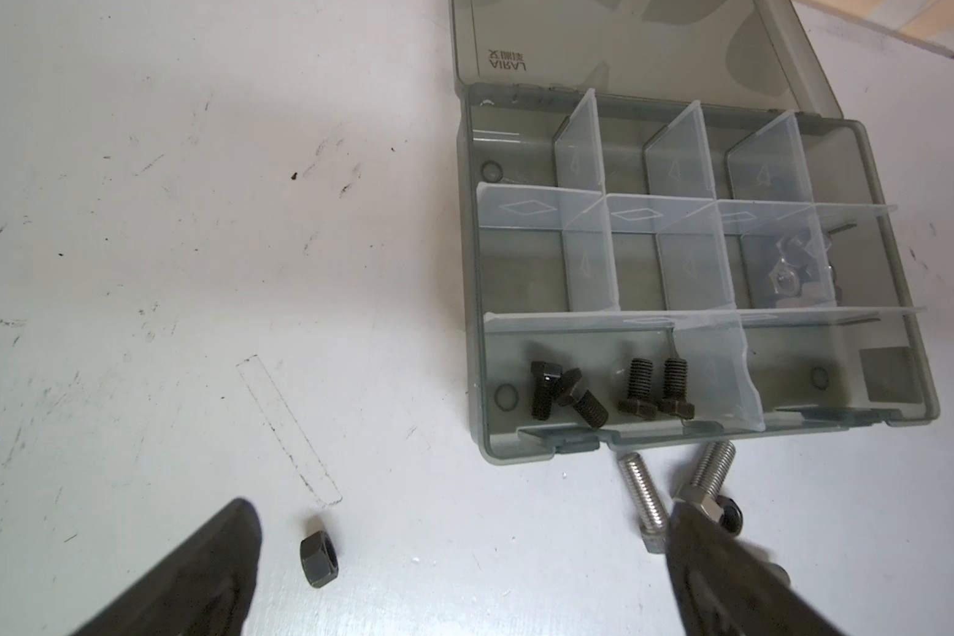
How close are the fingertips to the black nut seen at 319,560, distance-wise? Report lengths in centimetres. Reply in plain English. roughly 14.6 cm
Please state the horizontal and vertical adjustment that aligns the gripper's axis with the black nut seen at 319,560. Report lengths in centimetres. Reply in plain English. Go 7.0 cm to the left and 11.3 cm down.
